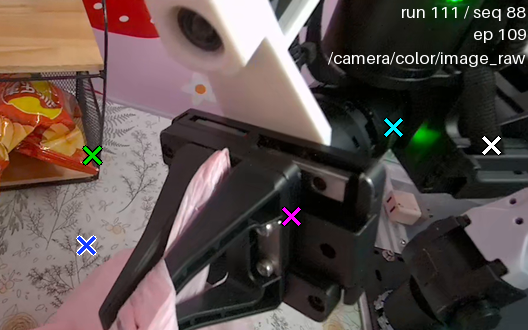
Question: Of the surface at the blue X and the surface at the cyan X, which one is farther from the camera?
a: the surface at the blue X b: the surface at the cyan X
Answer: a

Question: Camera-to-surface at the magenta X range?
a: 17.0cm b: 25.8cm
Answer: a

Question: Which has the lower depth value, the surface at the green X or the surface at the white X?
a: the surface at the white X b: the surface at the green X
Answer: a

